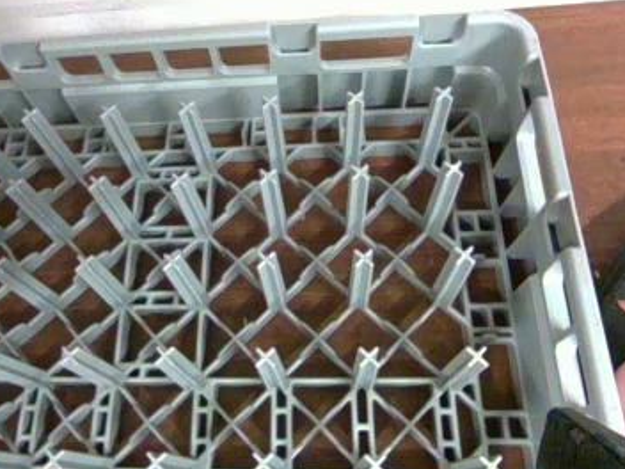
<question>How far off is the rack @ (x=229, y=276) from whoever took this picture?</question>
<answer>39.5 cm</answer>
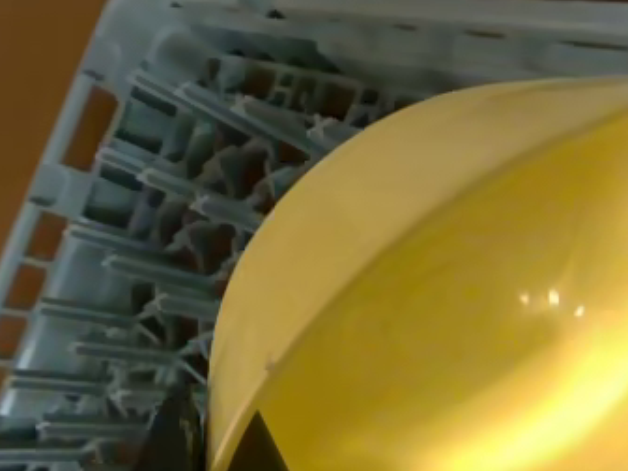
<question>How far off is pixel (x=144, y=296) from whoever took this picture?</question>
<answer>43.9 cm</answer>
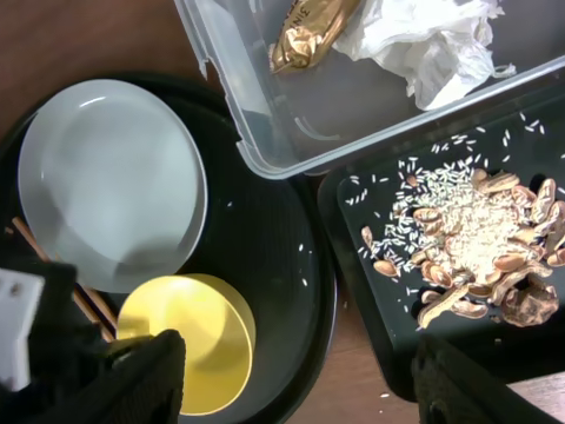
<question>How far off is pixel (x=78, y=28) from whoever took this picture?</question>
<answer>35.8 cm</answer>
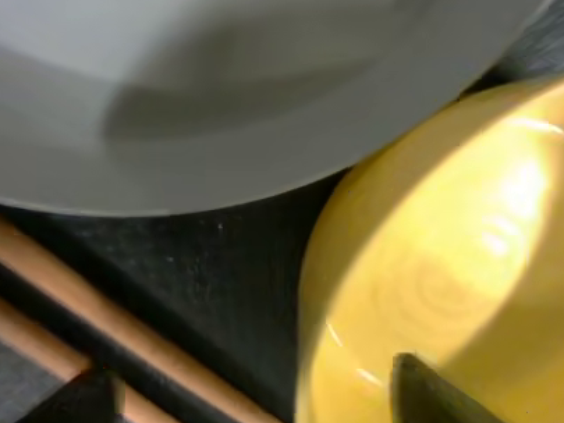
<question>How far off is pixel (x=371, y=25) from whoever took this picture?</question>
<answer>10.5 cm</answer>
